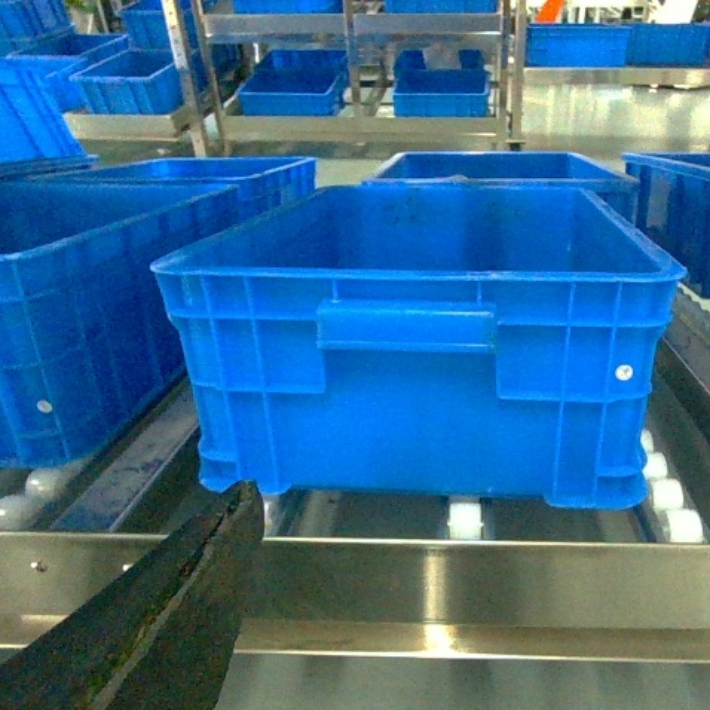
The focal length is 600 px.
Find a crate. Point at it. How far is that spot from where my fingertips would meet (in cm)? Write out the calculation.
Where the fingertips would meet: pixel (497, 502), depth ≈ 10.1 cm
Crate: pixel (379, 340), depth ≈ 34.1 cm
Forward = object depth - fingertip depth = 34.1 - 10.1 = 24.0 cm
Right of the fingertips ≈ -4.6 cm
Down from the fingertips ≈ -3.8 cm
Total distance = √(forward² + right² + down²) = √(24.0² + (-4.6)² + (-3.8)²) = 24.7 cm
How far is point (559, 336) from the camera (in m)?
0.348
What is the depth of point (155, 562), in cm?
7.7
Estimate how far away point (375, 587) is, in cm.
35.4
